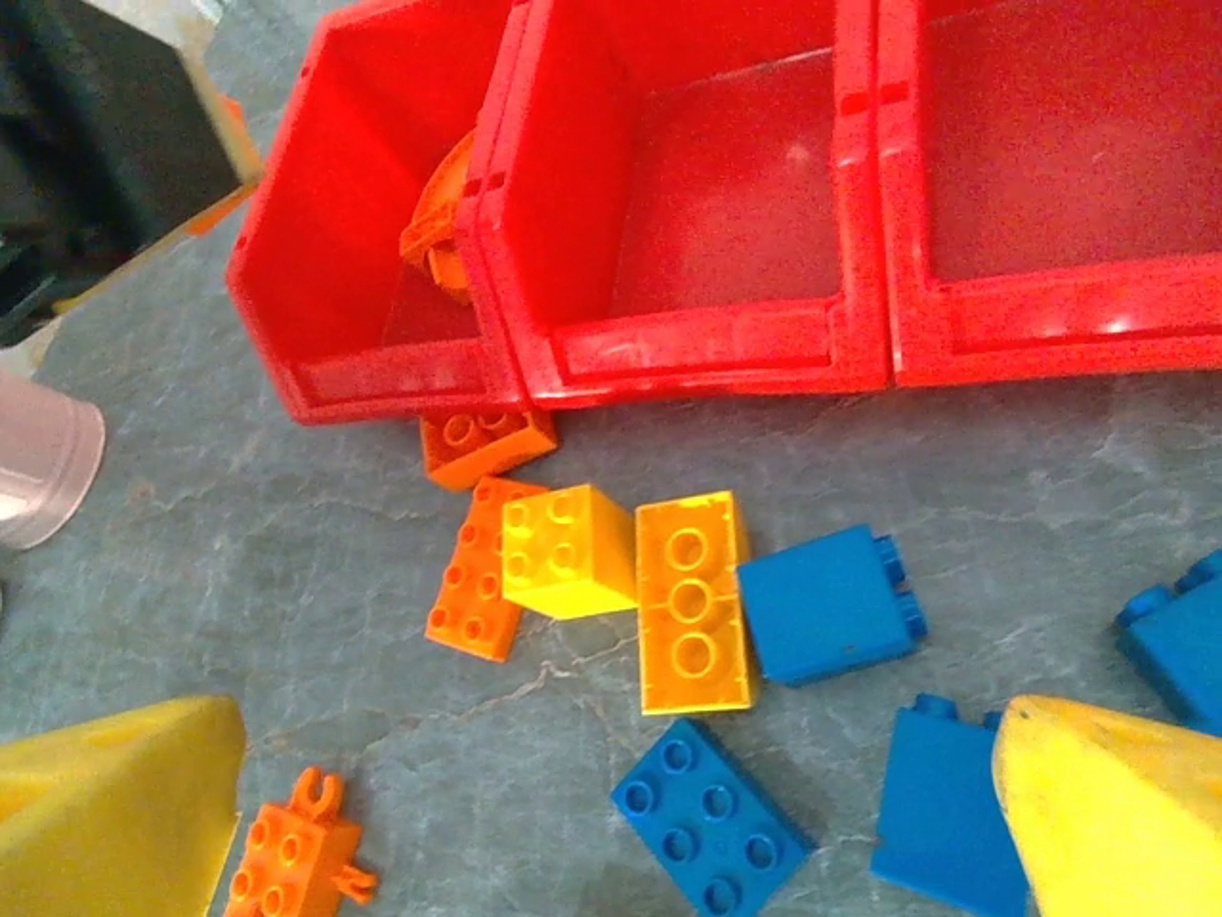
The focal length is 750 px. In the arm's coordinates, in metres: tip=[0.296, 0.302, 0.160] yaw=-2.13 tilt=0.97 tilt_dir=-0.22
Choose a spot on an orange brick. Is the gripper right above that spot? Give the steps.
Orange brick: pixel (472, 619)
Going straight down, the gripper lands at: (839, 770)
Offset right in the image ≈ -0.118 m
Offset up in the image ≈ 0.050 m
Image right, in the arm's axes = (cos(yaw), sin(yaw)) = (cos(-2.13), sin(-2.13)) = (-0.531, -0.848)
Image up, in the arm's axes = (-sin(yaw), cos(yaw)) = (0.848, -0.531)
Move = offset right * image right + offset up * image up = -0.118 * (-0.531, -0.848) + 0.050 * (0.848, -0.531) = (0.105, 0.074) m
New position = tip + move = (0.296, 0.302) + (0.105, 0.074) = (0.401, 0.376) m
Distance to move = sqrt(0.105^2 + 0.074^2) = 0.128 m
Lined up (within 0.02 m)? 0.128 >= 0.02, so no
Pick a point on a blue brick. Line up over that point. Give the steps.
Blue brick: pixel (701, 816)
Going straight down, the gripper lands at: (839, 770)
Offset right in the image ≈ -0.034 m
Offset up in the image ≈ -0.011 m
Image right, in the arm's axes = (cos(yaw), sin(yaw)) = (cos(-2.13), sin(-2.13)) = (-0.531, -0.848)
Image up, in the arm's axes = (-sin(yaw), cos(yaw)) = (0.848, -0.531)
Move = offset right * image right + offset up * image up = -0.034 * (-0.531, -0.848) + (-0.011) * (0.848, -0.531) = (0.009, 0.035) m
New position = tip + move = (0.296, 0.302) + (0.009, 0.035) = (0.305, 0.337) m
Distance to move = sqrt(0.009^2 + 0.035^2) = 0.036 m
Lined up already (within 0.02 m)? 0.036 >= 0.02, so no
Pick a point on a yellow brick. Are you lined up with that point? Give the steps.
Yellow brick: pixel (566, 554)
Going straight down, the gripper lands at: (839, 770)
Offset right in the image ≈ -0.065 m
Offset up in the image ≈ 0.059 m
Image right, in the arm's axes = (cos(yaw), sin(yaw)) = (cos(-2.13), sin(-2.13)) = (-0.531, -0.848)
Image up, in the arm's axes = (-sin(yaw), cos(yaw)) = (0.848, -0.531)
Move = offset right * image right + offset up * image up = -0.065 * (-0.531, -0.848) + 0.059 * (0.848, -0.531) = (0.085, 0.024) m
New position = tip + move = (0.296, 0.302) + (0.085, 0.024) = (0.381, 0.326) m
Distance to move = sqrt(0.085^2 + 0.024^2) = 0.088 m
Lined up (within 0.02 m)? 0.088 >= 0.02, so no
